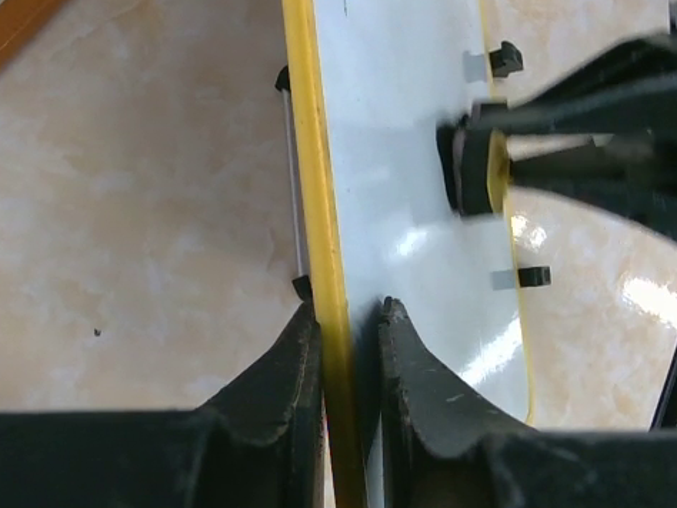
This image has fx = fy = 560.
i need the depth for the spot at (239, 179)
Use m. -> 0.355 metres
Judging from the image, how far is the spot at (73, 184) from the spot at (662, 316) in m? -> 0.422 metres
Estimate the camera's range to the spot at (653, 54). Use m. -> 0.210 metres
What's the straight distance from the spot at (439, 243) over to the spot at (129, 124) in m? -> 0.224 metres
Give me the range from the camera to the spot at (662, 316). Use m. -> 0.416 metres
Report the depth value at the spot at (73, 184). Use m. -> 0.334 metres
